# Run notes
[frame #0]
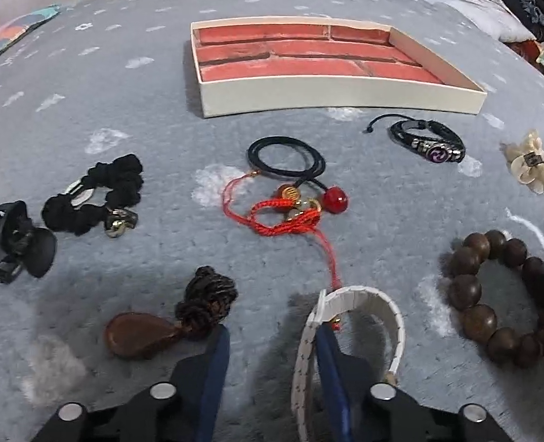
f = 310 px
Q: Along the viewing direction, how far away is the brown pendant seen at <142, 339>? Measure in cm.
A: 12.6 cm
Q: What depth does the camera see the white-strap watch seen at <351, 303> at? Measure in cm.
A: 13.4 cm
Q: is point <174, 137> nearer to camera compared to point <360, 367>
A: No
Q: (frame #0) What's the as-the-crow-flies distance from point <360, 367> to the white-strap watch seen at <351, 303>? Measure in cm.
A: 4.9 cm
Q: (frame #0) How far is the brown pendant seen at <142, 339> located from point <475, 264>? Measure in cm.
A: 18.0 cm
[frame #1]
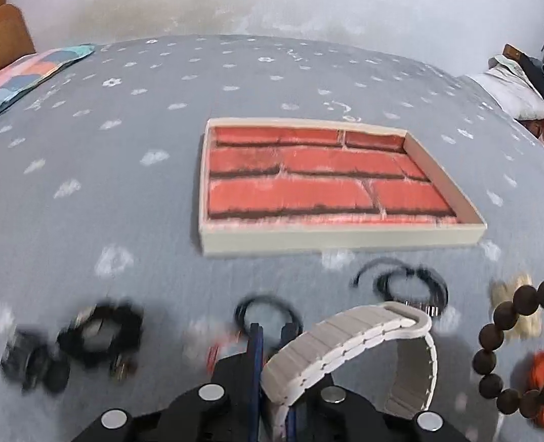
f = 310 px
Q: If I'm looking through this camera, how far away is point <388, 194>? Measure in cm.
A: 39.2 cm
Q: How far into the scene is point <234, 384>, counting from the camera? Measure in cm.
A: 8.0 cm
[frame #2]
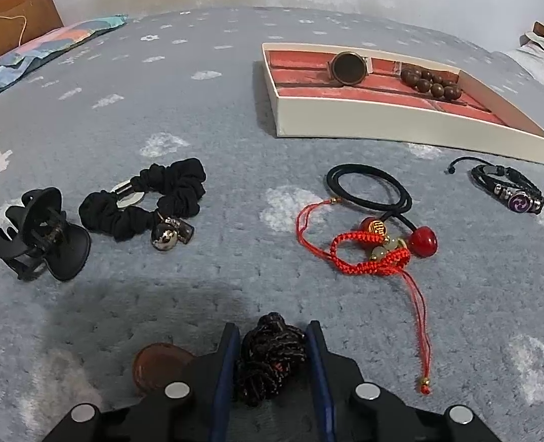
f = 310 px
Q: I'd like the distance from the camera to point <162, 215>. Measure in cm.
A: 15.3 cm
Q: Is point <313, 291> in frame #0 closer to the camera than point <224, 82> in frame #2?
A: Yes
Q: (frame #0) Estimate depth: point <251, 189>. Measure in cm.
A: 20.0 cm
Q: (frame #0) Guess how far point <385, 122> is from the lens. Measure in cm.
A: 27.2 cm
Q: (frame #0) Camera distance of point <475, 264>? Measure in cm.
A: 15.1 cm
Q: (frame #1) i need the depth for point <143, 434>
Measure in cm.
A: 6.1 cm
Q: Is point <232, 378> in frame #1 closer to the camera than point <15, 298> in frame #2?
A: Yes
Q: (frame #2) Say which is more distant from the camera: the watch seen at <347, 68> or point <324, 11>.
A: Point <324, 11>
